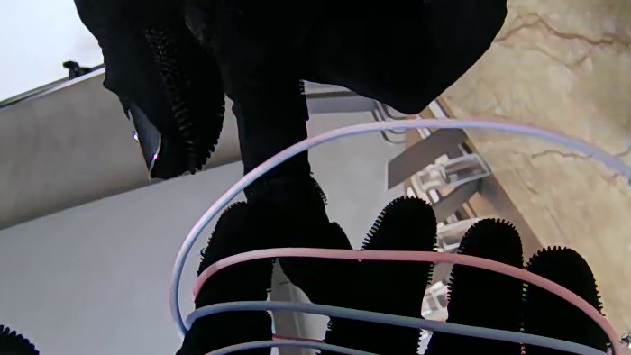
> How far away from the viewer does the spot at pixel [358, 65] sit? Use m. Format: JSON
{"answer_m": 0.156}
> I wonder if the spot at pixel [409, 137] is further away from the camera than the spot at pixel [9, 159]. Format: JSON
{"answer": false}
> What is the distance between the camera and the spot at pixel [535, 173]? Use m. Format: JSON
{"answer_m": 0.468}
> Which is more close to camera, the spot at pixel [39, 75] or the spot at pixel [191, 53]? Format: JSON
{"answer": "spot at pixel [191, 53]"}
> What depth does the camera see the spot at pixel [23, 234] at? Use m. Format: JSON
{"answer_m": 0.772}
